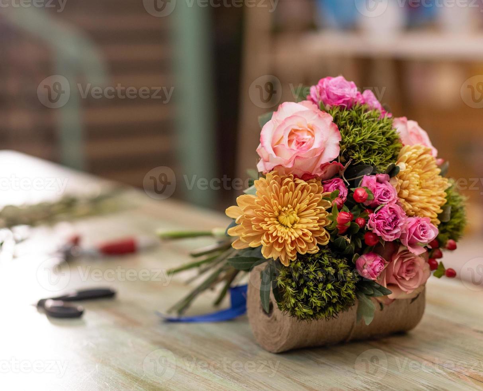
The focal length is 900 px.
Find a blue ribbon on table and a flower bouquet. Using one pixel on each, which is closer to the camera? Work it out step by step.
Blue ribbon on table: pixel (218, 315), depth ≈ 97.3 cm
Flower bouquet: pixel (335, 223), depth ≈ 81.0 cm
Comparison: 81.0 < 97.3
Closer: flower bouquet
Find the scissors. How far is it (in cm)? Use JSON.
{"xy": [74, 295], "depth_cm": 102.2}
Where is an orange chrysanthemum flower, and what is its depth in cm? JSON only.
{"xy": [281, 218], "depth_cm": 81.5}
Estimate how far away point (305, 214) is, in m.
0.81
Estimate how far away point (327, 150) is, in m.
0.82
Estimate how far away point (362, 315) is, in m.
0.83
